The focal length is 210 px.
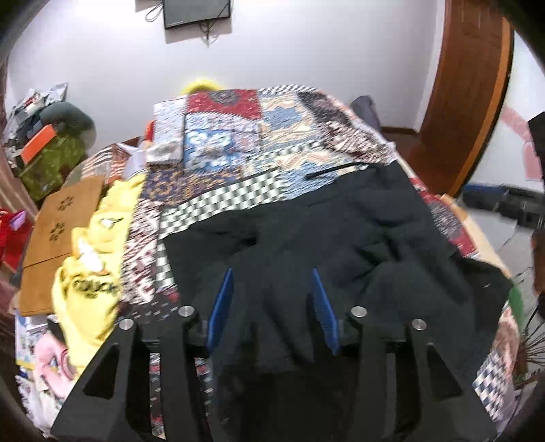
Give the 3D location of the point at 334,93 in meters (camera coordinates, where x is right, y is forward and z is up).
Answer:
(0.484, 1.361, 0.982)

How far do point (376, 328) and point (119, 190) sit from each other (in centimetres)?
53.5

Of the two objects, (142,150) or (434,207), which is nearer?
(434,207)

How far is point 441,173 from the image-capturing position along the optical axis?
141.1 centimetres

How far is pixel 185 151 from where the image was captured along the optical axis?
45.8 cm

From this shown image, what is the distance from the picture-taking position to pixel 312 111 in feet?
1.942

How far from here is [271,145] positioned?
0.538m

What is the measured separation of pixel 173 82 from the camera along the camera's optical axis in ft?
3.353

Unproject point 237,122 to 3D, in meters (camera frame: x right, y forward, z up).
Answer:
(-0.099, 0.546, 0.276)

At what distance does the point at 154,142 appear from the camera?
45.5 centimetres

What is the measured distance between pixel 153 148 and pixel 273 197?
1.071ft

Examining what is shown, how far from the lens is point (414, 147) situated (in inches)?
63.91

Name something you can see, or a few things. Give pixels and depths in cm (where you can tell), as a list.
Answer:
- large black garment (340, 231)
- cluttered green-covered stand (51, 163)
- brown wooden board (61, 231)
- yellow garment (95, 265): 25.2 cm
- wooden door (469, 85)

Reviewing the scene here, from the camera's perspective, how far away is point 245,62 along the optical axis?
3.468 ft

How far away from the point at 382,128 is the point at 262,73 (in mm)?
1263

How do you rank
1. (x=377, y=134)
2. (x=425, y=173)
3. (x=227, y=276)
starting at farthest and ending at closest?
(x=425, y=173) > (x=377, y=134) > (x=227, y=276)

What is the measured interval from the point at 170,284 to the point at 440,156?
2.278 m
